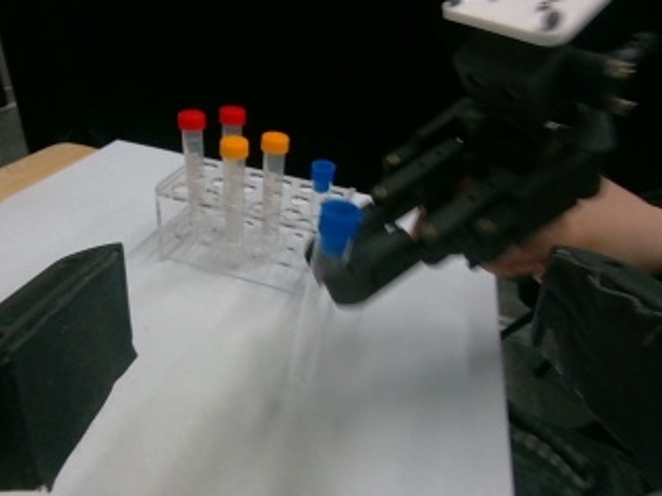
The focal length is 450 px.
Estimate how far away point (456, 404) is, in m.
0.301
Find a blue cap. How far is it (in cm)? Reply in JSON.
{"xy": [340, 211], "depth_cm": 18.1}
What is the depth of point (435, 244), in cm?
18.3
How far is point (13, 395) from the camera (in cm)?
6.2
